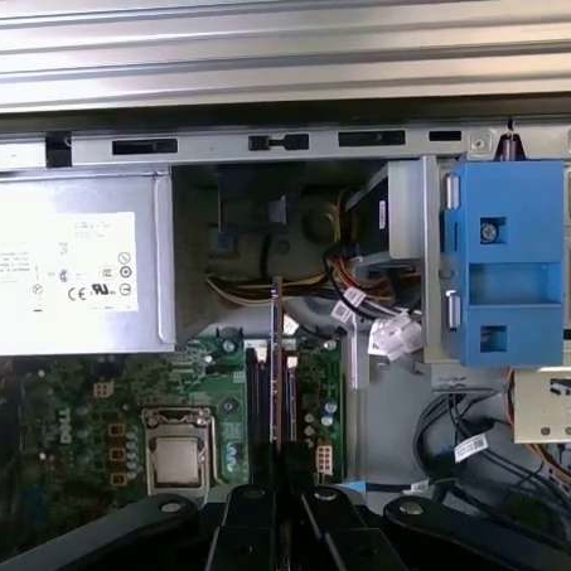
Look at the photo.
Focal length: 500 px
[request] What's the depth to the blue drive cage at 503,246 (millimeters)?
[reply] Approx. 196 millimeters.
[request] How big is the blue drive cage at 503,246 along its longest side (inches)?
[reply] Approx. 3.2 inches.
